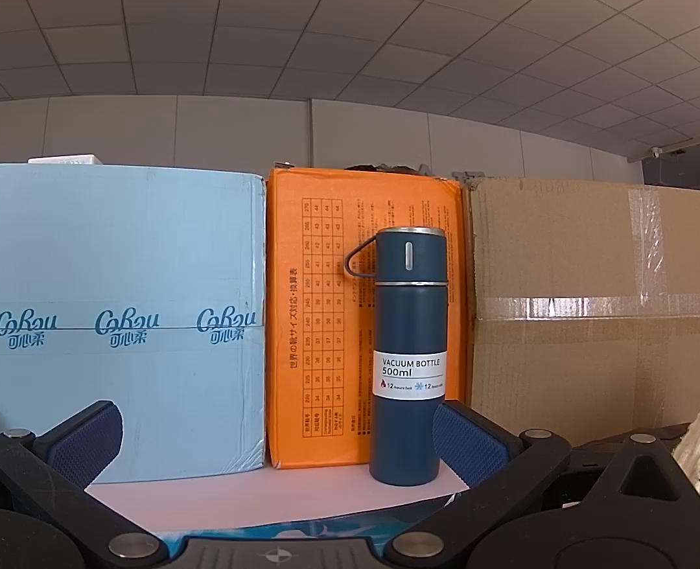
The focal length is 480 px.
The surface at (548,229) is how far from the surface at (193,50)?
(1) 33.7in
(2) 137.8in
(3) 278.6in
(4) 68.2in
(2) 137.8in
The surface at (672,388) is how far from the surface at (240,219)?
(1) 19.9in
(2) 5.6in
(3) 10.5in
(1) 19.9in
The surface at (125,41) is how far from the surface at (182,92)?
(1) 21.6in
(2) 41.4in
(2) 41.4in
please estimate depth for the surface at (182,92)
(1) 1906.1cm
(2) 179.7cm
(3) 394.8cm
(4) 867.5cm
(3) 394.8cm
